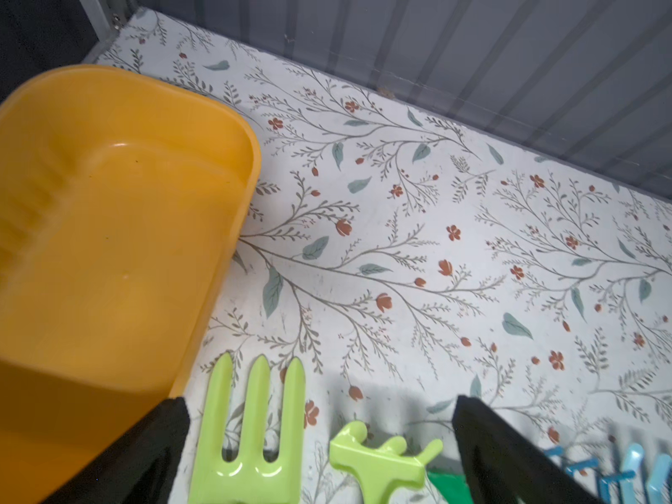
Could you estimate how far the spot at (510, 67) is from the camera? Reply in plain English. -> About 33.1 centimeters.
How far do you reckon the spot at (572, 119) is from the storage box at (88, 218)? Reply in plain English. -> They're about 53.0 centimeters apart.
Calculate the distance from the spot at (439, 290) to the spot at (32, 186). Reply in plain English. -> The distance is about 33.7 centimeters.
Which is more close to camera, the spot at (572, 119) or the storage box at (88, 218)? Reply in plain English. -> It's the storage box at (88, 218).
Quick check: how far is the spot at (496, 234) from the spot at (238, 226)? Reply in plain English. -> About 26.9 centimeters, straight-line.
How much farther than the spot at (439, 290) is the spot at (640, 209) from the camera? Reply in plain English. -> The spot at (640, 209) sits 11.1 centimeters further back.
